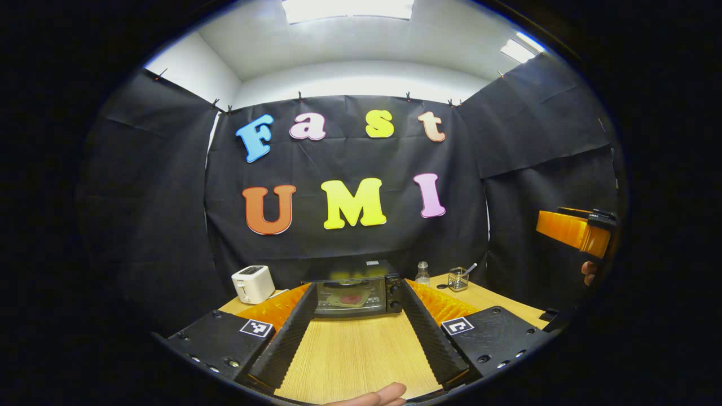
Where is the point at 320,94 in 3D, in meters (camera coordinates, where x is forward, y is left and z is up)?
(1.055, 0.273, 0.926)

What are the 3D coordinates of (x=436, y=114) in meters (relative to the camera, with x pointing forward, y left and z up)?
(1.036, -0.559, 0.744)

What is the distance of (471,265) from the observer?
0.901 metres

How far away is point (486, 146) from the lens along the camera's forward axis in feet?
2.899

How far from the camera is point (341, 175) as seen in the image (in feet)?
3.209

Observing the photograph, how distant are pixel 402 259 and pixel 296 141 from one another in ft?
3.184

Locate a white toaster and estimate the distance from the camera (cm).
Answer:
(252,283), 55.7 cm

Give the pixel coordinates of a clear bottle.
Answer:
(421, 273)

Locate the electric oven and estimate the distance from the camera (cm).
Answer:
(353, 294), 51.2 cm

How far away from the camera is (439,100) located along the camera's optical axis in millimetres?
1132

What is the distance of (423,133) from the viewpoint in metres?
1.021

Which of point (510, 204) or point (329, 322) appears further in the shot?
point (510, 204)

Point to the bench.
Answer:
[350,361]

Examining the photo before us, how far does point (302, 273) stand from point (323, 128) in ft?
3.135

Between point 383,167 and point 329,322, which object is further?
point 383,167

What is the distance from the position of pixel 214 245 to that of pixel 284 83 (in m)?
1.430

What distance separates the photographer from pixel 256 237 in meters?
0.843

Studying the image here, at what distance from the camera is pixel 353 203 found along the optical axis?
945 mm

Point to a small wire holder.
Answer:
[458,278]

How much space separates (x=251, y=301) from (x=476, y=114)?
1.769 meters

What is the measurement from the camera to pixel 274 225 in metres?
0.870

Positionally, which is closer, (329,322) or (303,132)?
(329,322)
